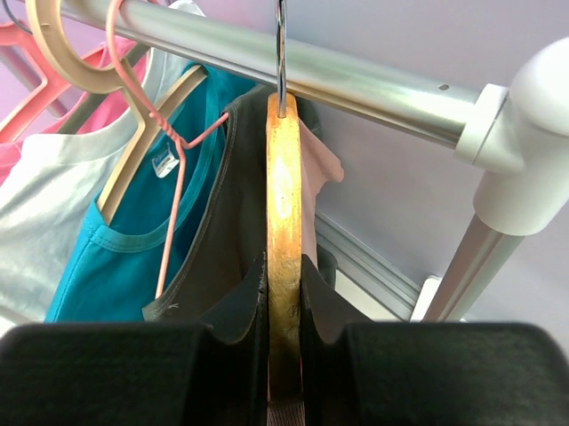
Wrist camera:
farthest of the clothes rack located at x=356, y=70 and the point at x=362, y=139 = The point at x=362, y=139
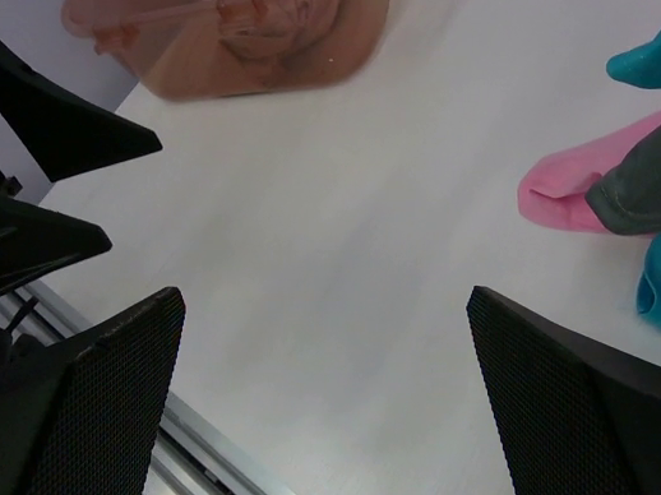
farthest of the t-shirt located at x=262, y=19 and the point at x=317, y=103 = The point at x=317, y=103
